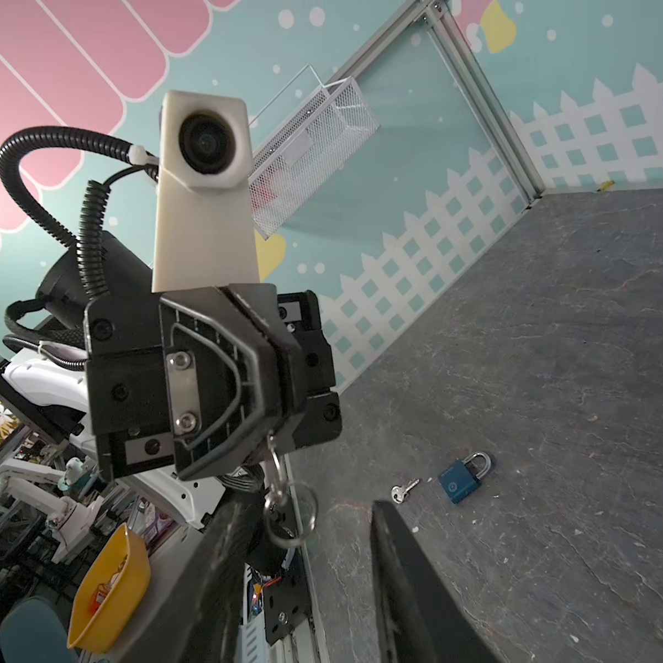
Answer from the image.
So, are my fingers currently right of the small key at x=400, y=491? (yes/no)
no
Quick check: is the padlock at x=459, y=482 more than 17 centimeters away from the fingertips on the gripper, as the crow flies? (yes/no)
yes
